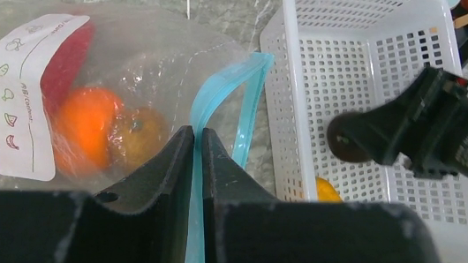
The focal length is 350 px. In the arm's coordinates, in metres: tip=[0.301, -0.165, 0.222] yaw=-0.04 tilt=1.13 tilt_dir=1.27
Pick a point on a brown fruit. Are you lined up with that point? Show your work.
Brown fruit: pixel (139, 135)
Where the gripper would land if it went straight down: (126, 144)
Offset right in the picture ≈ 0.009 m
Offset up in the picture ≈ 0.006 m
Picture right, in the arm's axes = (cos(yaw), sin(yaw)) = (cos(-0.04), sin(-0.04)) = (0.999, -0.040)
Picture up, in the arm's axes = (-sin(yaw), cos(yaw)) = (0.040, 0.999)
Move = offset right × picture right + offset up × picture up = 0.009 × (0.999, -0.040) + 0.006 × (0.040, 0.999) = (0.009, 0.006) m
Goal = tip + move = (0.301, -0.165) + (0.009, 0.006) = (0.310, -0.159) m
Distance to move = √(0.009² + 0.006²) = 0.011 m
Lined up (within 0.02 m)? 0.011 < 0.02, so yes
